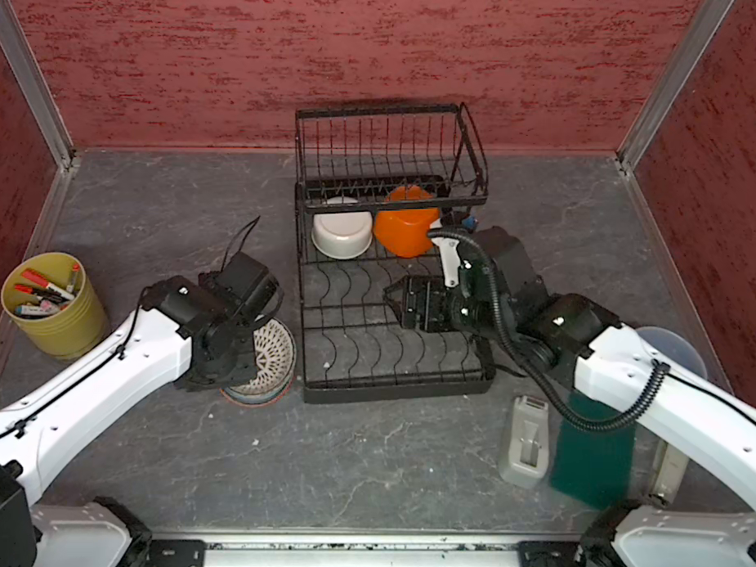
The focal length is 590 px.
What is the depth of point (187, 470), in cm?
83.7
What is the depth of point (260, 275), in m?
0.665
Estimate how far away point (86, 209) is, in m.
1.147
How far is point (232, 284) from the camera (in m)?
0.649
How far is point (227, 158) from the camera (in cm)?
123.3
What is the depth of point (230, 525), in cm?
79.2
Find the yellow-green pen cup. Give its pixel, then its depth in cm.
(49, 296), 90.4 cm
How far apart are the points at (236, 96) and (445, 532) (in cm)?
82.2
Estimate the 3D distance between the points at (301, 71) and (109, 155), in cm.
44.7
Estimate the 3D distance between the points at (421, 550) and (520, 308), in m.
0.401
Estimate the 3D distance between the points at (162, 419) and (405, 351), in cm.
38.4
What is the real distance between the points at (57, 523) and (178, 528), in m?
0.302
